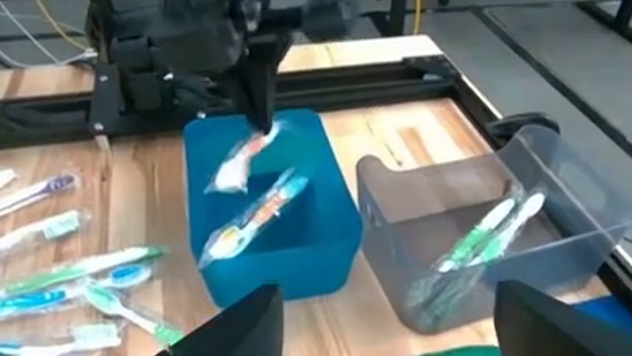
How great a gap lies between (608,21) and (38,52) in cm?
305.4

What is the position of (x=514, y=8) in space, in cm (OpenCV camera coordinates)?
(120.9, -102.6, 315.8)

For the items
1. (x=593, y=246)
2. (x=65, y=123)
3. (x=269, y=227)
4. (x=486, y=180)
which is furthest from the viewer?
(x=65, y=123)

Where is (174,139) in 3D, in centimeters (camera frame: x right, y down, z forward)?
(-15.4, -4.1, 58.9)

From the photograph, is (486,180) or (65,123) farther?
(65,123)

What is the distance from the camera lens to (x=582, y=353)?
0.229ft

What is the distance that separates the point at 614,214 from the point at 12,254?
1.633 ft

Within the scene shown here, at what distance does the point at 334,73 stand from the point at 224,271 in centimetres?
38.3

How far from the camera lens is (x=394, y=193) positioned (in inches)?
17.94

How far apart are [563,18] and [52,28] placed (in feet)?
9.26

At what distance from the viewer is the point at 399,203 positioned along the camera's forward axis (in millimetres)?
468

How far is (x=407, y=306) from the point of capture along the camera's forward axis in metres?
0.38

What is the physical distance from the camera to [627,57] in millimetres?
2670

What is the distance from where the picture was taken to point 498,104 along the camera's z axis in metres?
2.29

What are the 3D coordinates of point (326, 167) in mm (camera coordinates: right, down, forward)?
(11, -9, 474)

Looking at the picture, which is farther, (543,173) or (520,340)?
(543,173)

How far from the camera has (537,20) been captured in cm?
302.8

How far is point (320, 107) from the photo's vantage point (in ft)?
2.08

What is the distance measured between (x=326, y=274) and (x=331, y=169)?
10.2 centimetres

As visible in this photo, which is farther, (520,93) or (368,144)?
(520,93)

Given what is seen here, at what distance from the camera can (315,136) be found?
0.50 meters

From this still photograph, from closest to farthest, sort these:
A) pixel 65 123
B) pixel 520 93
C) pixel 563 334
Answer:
1. pixel 563 334
2. pixel 65 123
3. pixel 520 93

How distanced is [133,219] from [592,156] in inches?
77.00
